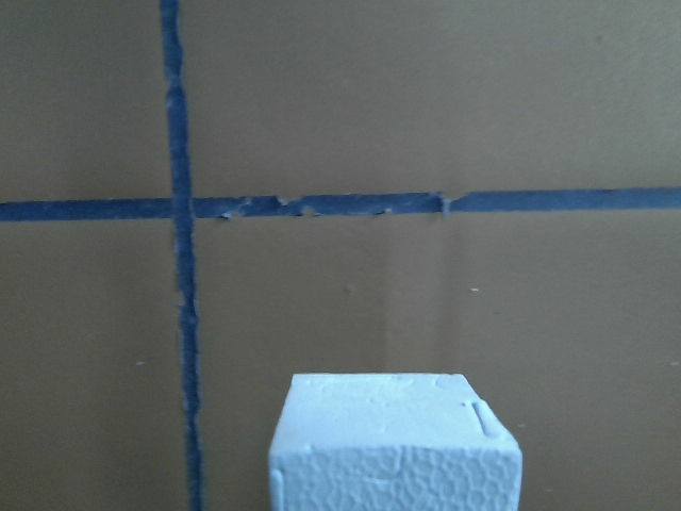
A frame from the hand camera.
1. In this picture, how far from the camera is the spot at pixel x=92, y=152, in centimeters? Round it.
approximately 24 cm
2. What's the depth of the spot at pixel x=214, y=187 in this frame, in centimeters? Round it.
approximately 24 cm
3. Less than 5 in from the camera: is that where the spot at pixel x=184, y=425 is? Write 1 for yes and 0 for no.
0
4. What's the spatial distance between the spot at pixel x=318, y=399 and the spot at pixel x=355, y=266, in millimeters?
approximately 122 mm
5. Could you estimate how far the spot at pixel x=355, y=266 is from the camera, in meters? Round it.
approximately 0.24 m
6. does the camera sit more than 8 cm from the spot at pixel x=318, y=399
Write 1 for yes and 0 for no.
1
